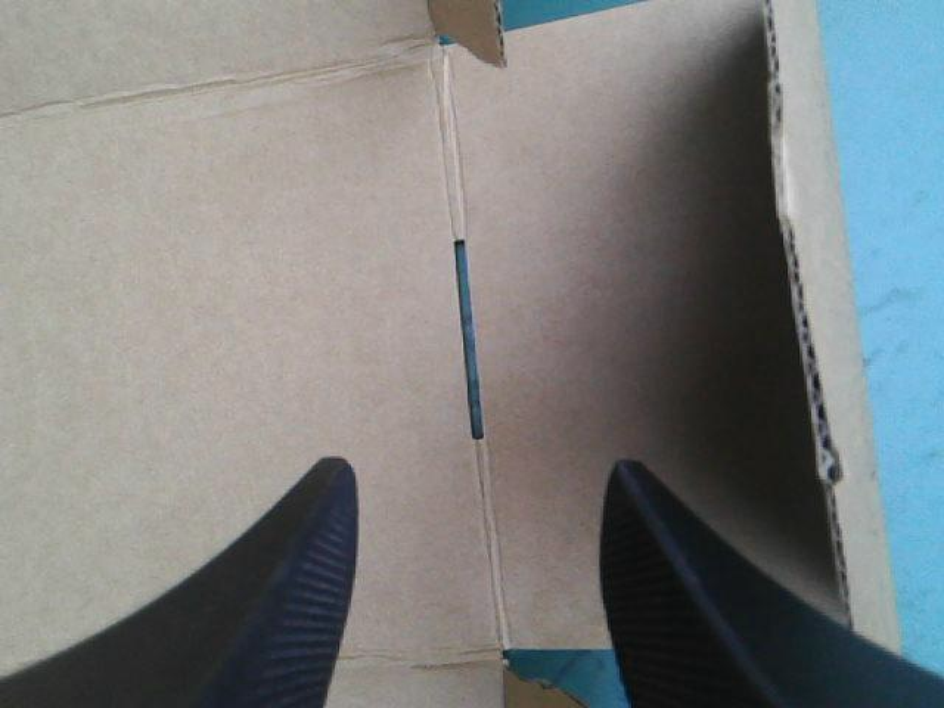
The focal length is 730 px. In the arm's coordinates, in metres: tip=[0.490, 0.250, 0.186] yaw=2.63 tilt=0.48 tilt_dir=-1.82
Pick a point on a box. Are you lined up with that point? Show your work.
Box: pixel (251, 192)
Where the gripper would land: (515, 460)
Error right in the picture: about -0.086 m
Error up in the picture: about 0.082 m
Picture right, in the arm's axes = (cos(yaw), sin(yaw)) = (cos(2.63), sin(2.63)) = (-0.872, 0.490)
Picture up, in the arm's axes = (-sin(yaw), cos(yaw)) = (-0.490, -0.872)
Move = error right * picture right + error up * picture up = -0.086 * (-0.872, 0.490) + 0.082 * (-0.490, -0.872) = (0.035, -0.114) m
New position = tip + move = (0.490, 0.250) + (0.035, -0.114) = (0.525, 0.136) m
Length of the move = sqrt(0.035^2 + (-0.114)^2) = 0.119 m
Lined up (within 0.02 m)? 0.119 >= 0.02, so no
